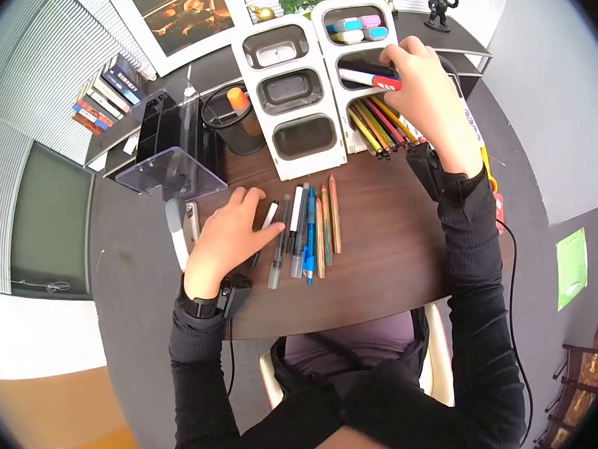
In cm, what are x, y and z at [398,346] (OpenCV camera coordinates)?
(22.9, 27.7, 43.3)

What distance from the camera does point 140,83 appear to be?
75.4cm

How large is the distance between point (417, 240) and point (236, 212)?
0.26 metres

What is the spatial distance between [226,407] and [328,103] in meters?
0.47

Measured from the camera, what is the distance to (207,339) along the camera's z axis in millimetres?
260

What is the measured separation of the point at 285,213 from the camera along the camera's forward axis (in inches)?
13.50

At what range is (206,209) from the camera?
1.219 feet

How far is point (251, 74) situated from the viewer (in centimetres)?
23.8

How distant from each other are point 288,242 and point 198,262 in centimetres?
13.4

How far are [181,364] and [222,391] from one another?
0.08 meters

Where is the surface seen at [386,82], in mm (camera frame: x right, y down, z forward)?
(102, -161, 212)

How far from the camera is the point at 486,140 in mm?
995

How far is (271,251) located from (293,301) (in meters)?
0.08

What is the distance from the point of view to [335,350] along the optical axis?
16.59 inches

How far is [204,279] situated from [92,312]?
1.90 meters

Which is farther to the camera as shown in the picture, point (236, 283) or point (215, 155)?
point (215, 155)

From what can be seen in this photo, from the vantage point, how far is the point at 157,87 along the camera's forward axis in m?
0.79

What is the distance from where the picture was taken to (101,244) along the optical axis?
1253 millimetres

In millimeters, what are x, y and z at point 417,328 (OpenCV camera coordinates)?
(313, 272, 499)
